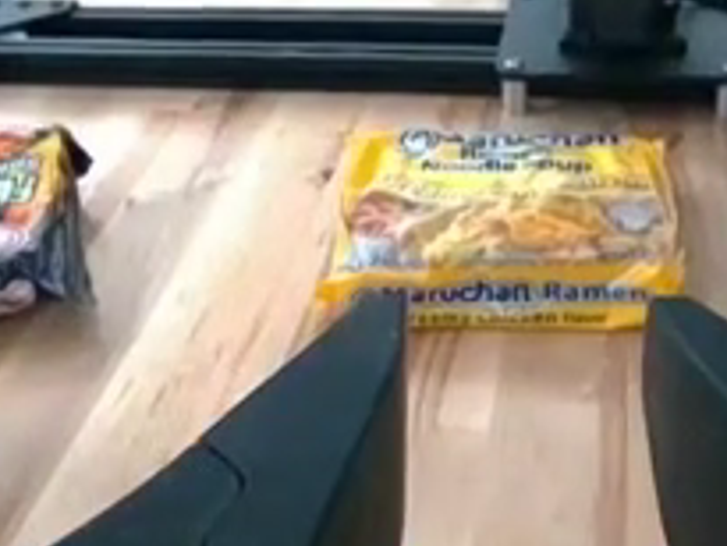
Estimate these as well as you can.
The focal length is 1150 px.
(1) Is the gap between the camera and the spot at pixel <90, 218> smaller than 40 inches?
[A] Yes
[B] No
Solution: A
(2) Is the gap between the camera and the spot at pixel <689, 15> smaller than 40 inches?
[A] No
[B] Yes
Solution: B
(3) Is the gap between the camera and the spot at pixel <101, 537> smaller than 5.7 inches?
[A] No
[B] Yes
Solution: B
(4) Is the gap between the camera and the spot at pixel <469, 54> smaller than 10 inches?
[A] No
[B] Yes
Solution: A
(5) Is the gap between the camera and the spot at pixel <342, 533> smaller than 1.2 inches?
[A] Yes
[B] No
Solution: B
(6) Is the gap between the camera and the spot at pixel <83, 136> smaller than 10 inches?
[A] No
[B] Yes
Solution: A
